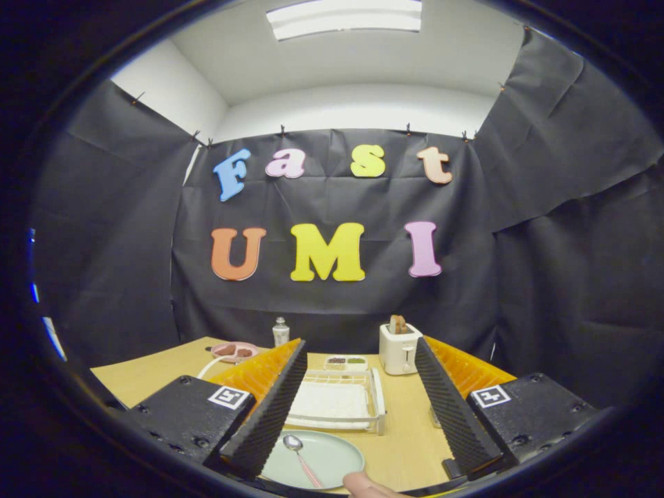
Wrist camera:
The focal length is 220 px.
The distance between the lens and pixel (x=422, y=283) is 0.977 meters.
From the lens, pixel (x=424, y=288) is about 0.975 meters away.
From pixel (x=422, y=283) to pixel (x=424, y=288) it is 0.026 meters.
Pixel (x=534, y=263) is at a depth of 0.618 meters.
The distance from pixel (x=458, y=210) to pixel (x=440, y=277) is 0.427 meters.
